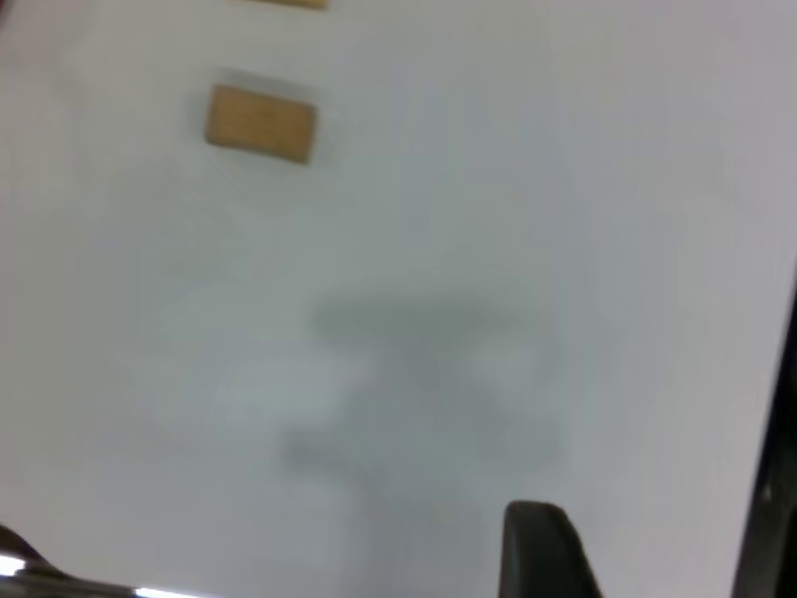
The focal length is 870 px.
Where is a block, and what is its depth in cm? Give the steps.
Pixel: (254, 122)
Opposite edges: (210, 112), (314, 135)
Size in the image = √((314 - 210)² + (135 - 112)²) = 107 px
Actual size ≈ 6.1 cm
Depth = focal length · actual size / size in the image = 870 · 6.1 / 107 = 49.6 cm
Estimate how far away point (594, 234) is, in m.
0.538
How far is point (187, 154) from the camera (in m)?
0.525
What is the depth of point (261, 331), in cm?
52.9
